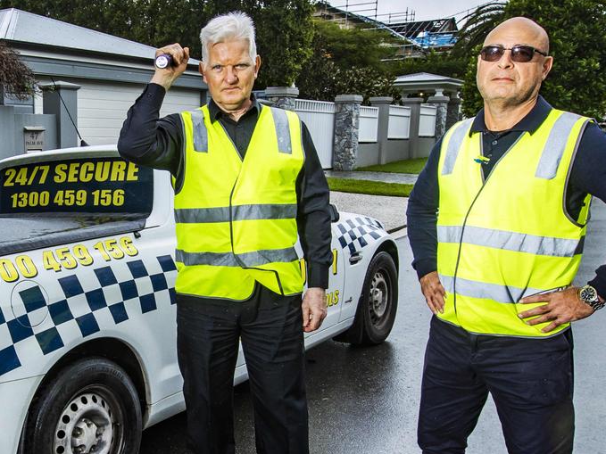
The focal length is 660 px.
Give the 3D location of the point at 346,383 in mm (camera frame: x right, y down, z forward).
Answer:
(257, 963, 4165)

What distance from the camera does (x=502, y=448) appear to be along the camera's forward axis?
3.47 meters

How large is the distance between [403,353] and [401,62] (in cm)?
4599

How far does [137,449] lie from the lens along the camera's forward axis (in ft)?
9.11

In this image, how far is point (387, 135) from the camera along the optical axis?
20752 mm

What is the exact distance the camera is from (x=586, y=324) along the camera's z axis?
554 centimetres

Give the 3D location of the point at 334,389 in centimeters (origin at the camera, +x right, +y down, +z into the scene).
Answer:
(18, 98, 405)

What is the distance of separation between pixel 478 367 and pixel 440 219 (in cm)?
50

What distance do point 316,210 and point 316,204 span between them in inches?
0.8

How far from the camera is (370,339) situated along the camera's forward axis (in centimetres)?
475

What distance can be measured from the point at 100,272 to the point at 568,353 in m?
1.71

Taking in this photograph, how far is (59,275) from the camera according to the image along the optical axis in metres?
2.44

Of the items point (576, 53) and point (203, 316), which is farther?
point (576, 53)

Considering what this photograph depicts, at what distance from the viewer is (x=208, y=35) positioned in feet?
7.83

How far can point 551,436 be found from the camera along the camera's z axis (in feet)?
7.04

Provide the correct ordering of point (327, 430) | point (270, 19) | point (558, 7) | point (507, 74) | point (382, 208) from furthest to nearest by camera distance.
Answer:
point (270, 19) > point (558, 7) > point (382, 208) > point (327, 430) > point (507, 74)

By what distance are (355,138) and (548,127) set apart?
16133 mm

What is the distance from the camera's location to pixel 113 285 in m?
2.64

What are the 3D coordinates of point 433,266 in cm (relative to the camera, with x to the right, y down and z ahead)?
(46, 14, 248)

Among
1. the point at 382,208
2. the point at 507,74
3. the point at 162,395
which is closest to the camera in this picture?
the point at 507,74

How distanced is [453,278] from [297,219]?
64 centimetres

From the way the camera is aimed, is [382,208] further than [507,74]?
Yes

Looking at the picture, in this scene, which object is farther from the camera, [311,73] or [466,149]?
[311,73]
